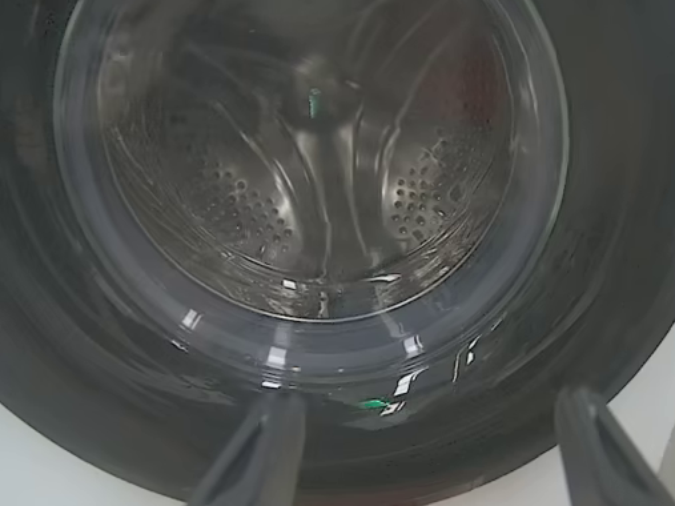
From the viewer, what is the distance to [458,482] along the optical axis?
1.413ft

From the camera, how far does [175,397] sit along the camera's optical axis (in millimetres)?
427

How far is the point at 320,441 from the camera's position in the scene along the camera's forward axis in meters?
0.431

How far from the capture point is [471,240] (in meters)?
0.441

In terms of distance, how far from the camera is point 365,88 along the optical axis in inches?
16.23

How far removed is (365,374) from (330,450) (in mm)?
60

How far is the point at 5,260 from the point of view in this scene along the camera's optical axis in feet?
1.269

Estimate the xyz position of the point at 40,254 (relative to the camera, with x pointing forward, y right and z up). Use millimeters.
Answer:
(396, -167, -2)

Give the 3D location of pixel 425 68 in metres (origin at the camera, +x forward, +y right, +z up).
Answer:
(0.399, 0.055, 0.111)

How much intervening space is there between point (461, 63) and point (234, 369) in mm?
250

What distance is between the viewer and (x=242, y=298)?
1.527ft

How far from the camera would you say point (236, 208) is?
45.0cm

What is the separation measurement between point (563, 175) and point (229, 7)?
0.711 ft

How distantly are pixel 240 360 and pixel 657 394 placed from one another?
12.32 inches

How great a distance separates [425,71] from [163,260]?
209 millimetres

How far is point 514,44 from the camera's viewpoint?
14.58 inches

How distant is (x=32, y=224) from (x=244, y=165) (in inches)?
4.99

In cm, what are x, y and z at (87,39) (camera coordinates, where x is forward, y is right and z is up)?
(37.5, -13.1, 11.3)
